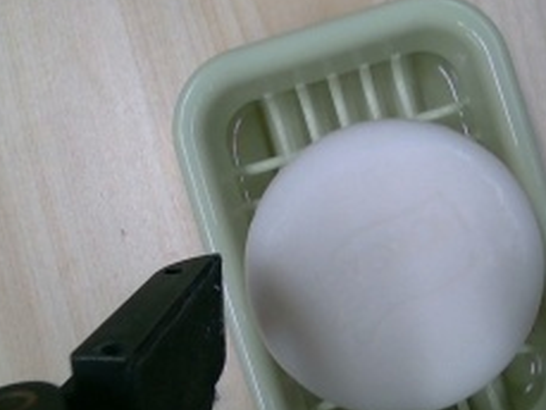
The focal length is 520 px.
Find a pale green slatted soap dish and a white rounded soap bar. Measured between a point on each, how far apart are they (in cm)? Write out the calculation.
Pale green slatted soap dish: at (358, 70), depth ≈ 14.2 cm
White rounded soap bar: at (392, 258), depth ≈ 10.4 cm
Offset across the image ≈ 5.1 cm
Depth offset = 14.2 - 10.4 = 3.8 cm
Straight-line distance = √(offset across the image² + depth offset²) = √(5.1² + 3.8²) = 6.4 cm
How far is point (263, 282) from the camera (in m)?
0.11
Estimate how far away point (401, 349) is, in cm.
10.5
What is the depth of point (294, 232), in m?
0.10
